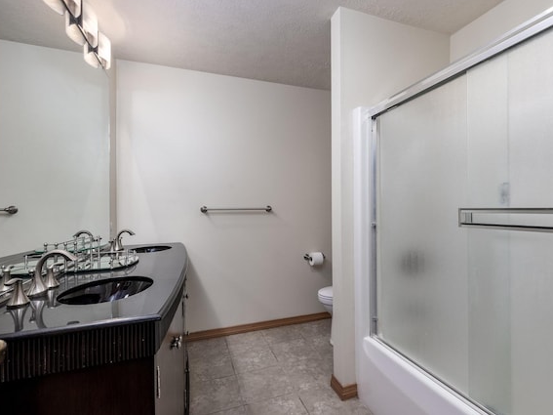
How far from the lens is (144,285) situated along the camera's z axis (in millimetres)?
1163

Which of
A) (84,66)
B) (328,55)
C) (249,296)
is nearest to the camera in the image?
(84,66)

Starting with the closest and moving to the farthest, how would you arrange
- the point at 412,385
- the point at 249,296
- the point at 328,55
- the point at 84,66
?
the point at 412,385, the point at 84,66, the point at 328,55, the point at 249,296

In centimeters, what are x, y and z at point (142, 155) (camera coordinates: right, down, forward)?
(-109, -42, 221)

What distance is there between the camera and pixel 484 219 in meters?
1.10

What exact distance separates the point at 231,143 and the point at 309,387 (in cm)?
197

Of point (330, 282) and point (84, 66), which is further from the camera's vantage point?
point (330, 282)

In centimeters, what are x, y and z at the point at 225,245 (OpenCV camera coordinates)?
(-45, 34, 241)

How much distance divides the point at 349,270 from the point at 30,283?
148 centimetres

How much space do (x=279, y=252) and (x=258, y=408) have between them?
4.19 feet

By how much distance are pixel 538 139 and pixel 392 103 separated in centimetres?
63

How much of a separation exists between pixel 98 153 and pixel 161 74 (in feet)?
3.09

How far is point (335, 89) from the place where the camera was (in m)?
1.65

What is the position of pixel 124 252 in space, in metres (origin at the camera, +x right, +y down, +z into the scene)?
(-0.90, 0.27, 1.60)

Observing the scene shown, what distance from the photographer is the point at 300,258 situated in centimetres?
262

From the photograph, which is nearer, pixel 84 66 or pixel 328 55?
pixel 84 66

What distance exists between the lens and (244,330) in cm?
241

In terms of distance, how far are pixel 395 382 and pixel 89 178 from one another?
6.54 feet

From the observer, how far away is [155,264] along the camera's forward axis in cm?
139

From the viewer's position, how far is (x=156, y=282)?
3.49ft

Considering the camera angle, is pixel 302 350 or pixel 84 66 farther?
pixel 302 350

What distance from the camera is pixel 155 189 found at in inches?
88.3

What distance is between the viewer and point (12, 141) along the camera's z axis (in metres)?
1.03
